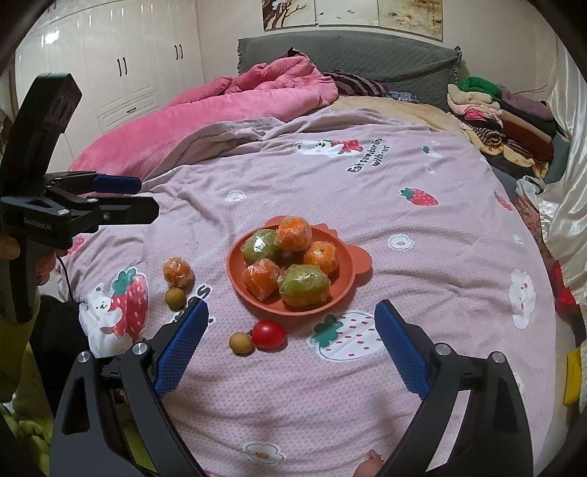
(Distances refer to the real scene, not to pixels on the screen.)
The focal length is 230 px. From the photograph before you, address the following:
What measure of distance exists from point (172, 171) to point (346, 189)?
0.373m

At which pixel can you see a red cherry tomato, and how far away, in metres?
(269, 335), 0.202 metres

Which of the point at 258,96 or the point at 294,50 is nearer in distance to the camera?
the point at 258,96

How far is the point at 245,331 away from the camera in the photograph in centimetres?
22.2

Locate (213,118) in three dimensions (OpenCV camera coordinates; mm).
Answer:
(-215, -342, 530)

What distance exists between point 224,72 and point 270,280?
287.7 centimetres

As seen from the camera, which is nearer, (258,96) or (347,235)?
(347,235)

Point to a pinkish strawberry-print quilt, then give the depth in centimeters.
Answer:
(422, 294), 22.5 centimeters

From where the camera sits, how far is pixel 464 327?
7.41 inches

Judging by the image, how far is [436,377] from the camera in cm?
5.5

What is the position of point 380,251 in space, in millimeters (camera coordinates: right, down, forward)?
(113, 12, 271)

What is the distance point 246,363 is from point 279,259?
0.422ft

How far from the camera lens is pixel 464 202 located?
0.341m

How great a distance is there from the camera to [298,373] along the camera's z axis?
0.594 feet

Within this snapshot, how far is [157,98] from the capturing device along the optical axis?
182.5 cm

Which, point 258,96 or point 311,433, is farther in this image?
point 258,96

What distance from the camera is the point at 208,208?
1.109 ft

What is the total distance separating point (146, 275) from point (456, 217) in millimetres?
497

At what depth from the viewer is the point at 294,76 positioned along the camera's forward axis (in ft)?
4.154
